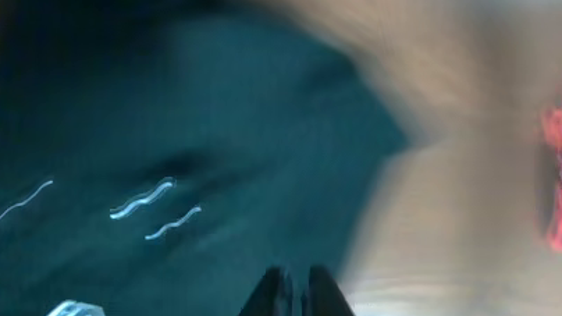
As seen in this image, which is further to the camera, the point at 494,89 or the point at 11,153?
the point at 494,89

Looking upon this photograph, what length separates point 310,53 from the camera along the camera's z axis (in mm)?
272

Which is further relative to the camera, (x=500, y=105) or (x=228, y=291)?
(x=500, y=105)

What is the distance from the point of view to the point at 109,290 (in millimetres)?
213

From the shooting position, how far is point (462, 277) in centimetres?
43.6

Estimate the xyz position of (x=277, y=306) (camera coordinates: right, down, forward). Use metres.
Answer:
(-0.001, 0.025, 0.077)

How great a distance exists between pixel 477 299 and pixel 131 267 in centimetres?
37.6

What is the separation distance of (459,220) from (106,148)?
331 millimetres

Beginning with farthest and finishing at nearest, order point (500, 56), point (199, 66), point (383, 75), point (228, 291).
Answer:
point (500, 56) > point (383, 75) > point (228, 291) > point (199, 66)

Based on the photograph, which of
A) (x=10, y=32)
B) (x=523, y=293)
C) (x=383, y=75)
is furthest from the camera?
(x=523, y=293)

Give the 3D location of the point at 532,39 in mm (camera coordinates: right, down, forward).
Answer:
(271, -128, 472)

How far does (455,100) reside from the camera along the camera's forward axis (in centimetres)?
38.6

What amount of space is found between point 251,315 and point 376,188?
0.880ft

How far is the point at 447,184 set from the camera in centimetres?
39.5

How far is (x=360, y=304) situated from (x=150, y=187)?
0.193m

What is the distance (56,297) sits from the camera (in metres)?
0.198

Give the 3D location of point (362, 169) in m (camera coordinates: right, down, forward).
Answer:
(0.057, 0.007, 0.318)

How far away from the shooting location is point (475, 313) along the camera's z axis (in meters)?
0.464

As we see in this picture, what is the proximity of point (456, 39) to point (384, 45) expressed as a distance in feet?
0.326

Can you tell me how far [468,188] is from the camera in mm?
421

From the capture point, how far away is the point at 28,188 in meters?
0.185

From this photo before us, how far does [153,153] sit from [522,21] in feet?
1.356

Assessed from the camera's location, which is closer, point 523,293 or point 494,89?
point 494,89
